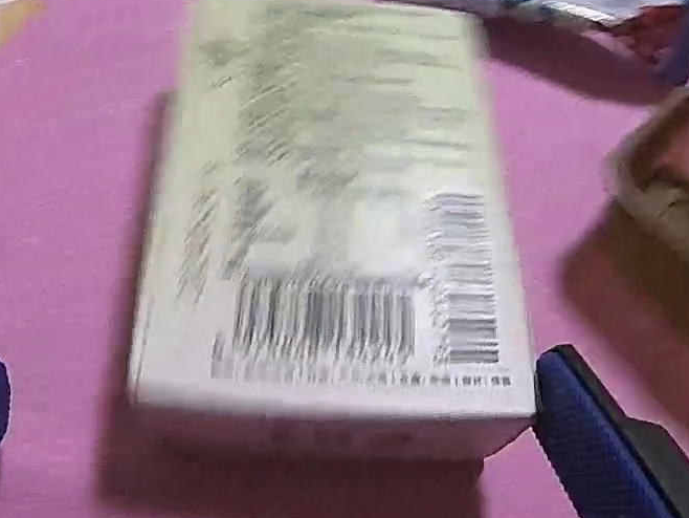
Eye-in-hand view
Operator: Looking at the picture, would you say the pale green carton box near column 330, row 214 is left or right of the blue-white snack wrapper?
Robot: Left.
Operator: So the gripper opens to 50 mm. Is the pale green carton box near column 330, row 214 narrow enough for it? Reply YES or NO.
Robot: NO.
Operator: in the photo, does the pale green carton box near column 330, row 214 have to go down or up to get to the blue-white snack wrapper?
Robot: Up.
